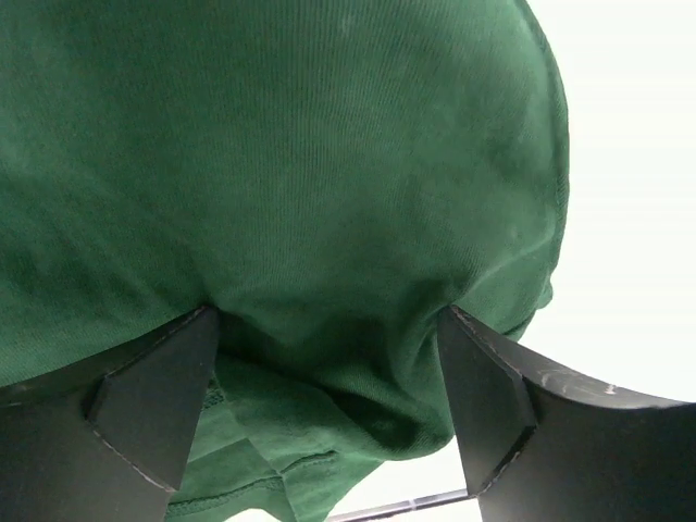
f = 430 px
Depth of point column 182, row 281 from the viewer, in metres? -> It's about 0.128 m away.
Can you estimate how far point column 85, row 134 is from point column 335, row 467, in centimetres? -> Just about 16.0 cm.
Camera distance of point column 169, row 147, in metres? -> I'd say 0.103 m.
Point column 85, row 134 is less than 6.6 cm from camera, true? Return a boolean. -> False
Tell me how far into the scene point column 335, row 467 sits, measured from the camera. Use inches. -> 7.4 in from the camera.
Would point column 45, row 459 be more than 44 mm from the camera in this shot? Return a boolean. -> True
